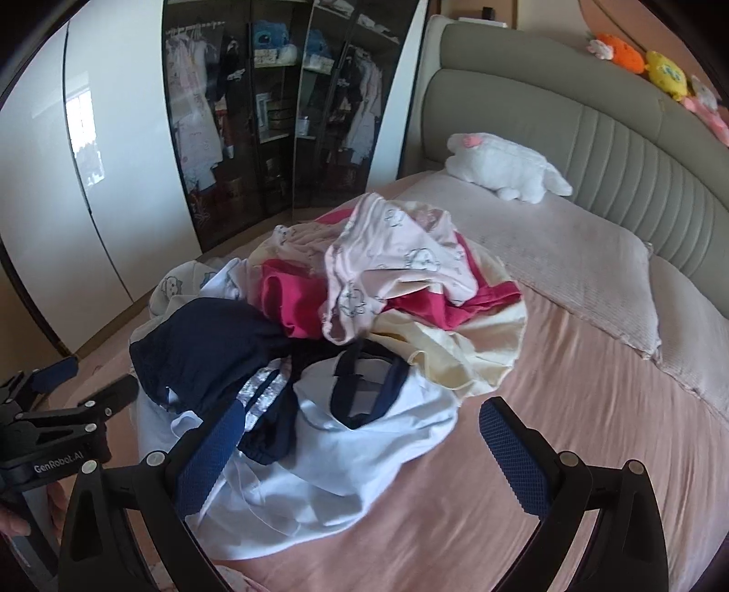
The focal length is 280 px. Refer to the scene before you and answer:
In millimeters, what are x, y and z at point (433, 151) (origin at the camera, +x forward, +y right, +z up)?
(773, 223, 529)

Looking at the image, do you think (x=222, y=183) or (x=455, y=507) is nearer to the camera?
(x=455, y=507)

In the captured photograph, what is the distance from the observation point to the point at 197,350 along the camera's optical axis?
0.21 meters

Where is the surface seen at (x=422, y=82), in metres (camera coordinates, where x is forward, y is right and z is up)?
(0.629, 0.180, 0.724)

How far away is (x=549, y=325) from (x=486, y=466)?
26.0 centimetres

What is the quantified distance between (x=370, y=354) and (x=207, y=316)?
151 millimetres

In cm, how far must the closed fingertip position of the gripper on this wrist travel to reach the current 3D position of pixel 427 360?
9.8

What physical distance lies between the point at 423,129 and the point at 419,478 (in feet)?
2.97

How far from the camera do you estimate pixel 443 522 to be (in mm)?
204

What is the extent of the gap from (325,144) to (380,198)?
130.1 cm

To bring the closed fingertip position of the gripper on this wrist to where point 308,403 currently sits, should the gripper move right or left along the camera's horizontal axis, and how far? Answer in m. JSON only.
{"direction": "left", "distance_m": 0.043}

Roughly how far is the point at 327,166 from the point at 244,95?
638 millimetres

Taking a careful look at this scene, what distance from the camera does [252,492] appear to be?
7.60 inches

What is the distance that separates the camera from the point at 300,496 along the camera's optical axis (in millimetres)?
200

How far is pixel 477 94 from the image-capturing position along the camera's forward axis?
1.867ft

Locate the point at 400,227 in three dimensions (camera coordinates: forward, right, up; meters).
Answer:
(0.274, 0.037, 0.090)

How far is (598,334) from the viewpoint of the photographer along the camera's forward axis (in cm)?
36.5

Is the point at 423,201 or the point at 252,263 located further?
the point at 423,201

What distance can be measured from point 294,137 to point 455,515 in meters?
1.48

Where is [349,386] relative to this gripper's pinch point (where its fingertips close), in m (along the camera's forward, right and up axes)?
(0.071, -0.012, -0.015)

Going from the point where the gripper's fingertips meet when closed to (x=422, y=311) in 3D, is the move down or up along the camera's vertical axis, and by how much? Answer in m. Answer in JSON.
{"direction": "up", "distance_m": 0.041}

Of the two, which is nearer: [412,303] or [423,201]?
[412,303]

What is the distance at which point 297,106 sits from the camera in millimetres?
1017

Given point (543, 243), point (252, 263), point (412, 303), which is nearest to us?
point (412, 303)

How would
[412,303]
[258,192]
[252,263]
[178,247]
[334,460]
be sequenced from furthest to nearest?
[258,192] → [178,247] → [252,263] → [412,303] → [334,460]

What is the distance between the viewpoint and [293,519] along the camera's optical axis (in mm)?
183

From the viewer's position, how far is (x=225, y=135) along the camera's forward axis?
2.913ft
